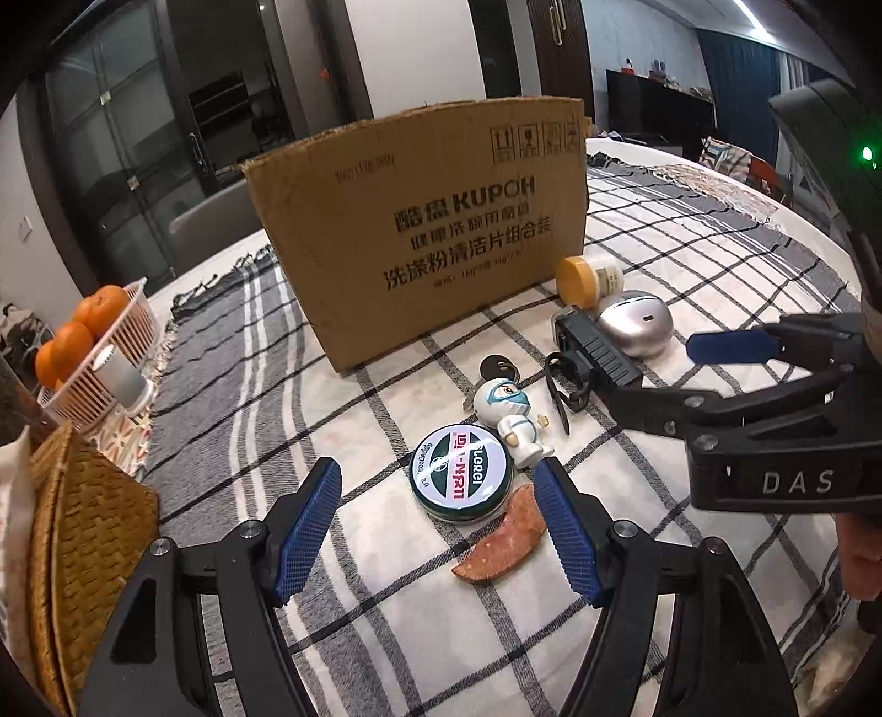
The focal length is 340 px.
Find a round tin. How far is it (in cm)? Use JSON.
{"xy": [461, 466], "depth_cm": 15.2}
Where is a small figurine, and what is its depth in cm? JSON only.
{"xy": [500, 404], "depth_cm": 16.5}
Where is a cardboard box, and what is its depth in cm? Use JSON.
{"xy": [405, 222], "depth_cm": 17.9}
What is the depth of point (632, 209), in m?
0.359
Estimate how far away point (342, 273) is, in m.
0.182
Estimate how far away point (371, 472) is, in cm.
17.8
